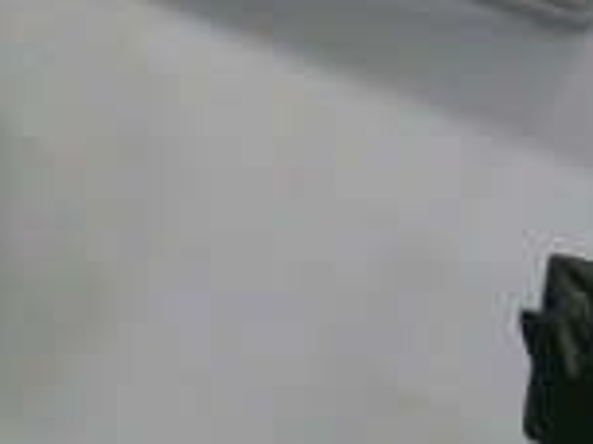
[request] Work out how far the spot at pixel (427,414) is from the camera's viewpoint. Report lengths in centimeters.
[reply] 18.5 centimeters
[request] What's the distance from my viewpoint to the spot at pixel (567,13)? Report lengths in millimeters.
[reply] 242 millimeters
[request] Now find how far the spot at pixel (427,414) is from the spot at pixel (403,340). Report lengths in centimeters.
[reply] 1.7 centimeters
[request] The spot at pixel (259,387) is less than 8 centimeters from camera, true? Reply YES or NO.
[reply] NO
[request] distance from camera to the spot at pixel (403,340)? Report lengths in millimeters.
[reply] 194 millimeters
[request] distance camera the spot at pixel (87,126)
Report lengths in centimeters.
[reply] 22.2 centimeters
